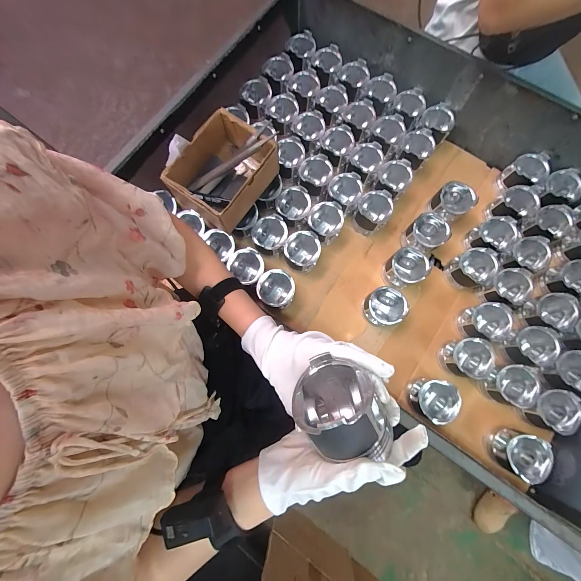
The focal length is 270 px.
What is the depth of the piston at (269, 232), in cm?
65.8
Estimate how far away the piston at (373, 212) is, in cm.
67.7
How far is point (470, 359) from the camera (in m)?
0.56
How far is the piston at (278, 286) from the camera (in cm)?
63.5
